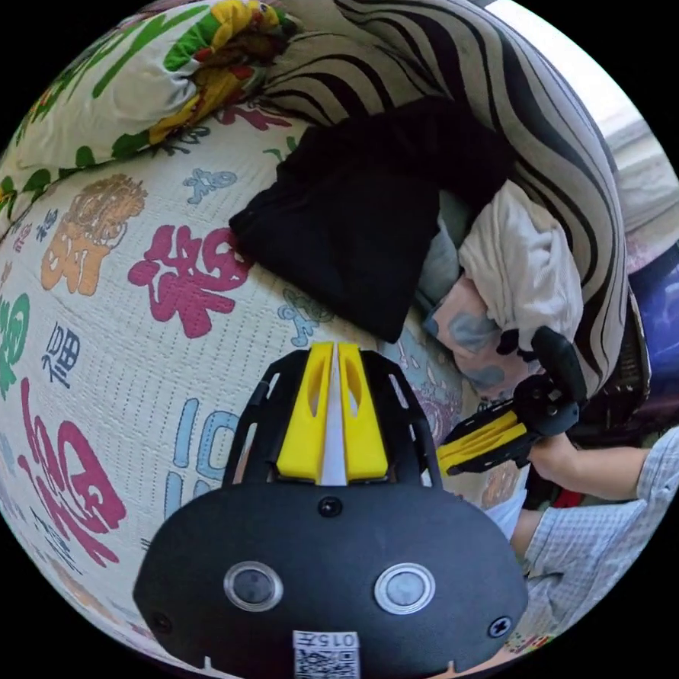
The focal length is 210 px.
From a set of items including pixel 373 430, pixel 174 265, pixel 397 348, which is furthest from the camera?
pixel 397 348

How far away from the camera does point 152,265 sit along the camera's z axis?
5.60 inches

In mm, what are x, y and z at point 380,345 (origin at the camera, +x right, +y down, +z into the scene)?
(42, 6, 214)

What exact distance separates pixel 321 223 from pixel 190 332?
0.149 meters

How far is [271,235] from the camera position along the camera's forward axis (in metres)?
0.169

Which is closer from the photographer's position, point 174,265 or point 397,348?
point 174,265

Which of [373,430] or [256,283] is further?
[256,283]

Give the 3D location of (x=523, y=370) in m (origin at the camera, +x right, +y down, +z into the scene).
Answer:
(0.241, 0.041, 0.216)

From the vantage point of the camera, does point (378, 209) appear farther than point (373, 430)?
Yes

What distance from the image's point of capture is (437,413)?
0.756ft

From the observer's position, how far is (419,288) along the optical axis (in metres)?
0.215

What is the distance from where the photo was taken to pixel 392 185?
17.9 cm

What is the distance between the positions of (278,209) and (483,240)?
0.207 meters

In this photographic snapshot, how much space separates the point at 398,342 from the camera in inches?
8.83

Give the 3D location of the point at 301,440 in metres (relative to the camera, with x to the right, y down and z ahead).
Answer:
(-0.013, 0.035, 0.069)

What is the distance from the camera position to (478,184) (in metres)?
0.166

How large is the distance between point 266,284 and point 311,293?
41 mm

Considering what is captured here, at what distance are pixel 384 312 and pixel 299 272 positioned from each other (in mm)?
83

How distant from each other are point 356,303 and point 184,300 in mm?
148

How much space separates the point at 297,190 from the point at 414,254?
133 mm

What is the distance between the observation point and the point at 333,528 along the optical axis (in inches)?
1.59

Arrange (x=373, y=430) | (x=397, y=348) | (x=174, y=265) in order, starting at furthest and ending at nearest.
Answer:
(x=397, y=348) > (x=174, y=265) > (x=373, y=430)

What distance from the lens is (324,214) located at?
18.2 cm
